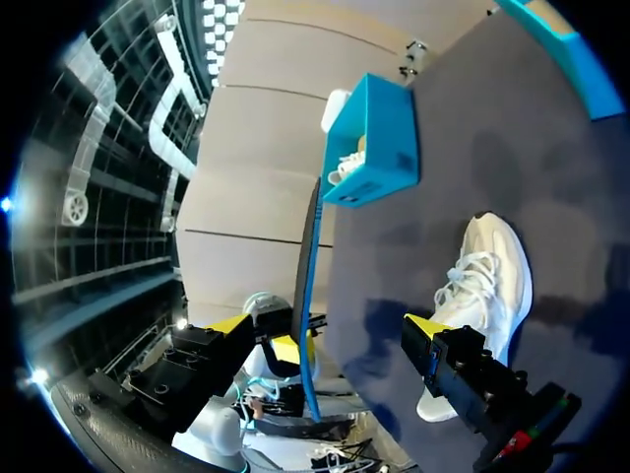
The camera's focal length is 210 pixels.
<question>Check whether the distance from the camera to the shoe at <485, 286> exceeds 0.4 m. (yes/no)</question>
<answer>no</answer>
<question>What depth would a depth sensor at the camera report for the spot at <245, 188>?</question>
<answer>about 1.65 m</answer>
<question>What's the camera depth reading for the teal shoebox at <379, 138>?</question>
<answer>about 0.40 m</answer>
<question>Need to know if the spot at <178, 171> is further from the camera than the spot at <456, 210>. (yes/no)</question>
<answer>yes</answer>
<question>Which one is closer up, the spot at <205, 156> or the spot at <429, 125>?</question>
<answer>the spot at <429, 125></answer>
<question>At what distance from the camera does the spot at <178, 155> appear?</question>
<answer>about 4.36 m</answer>
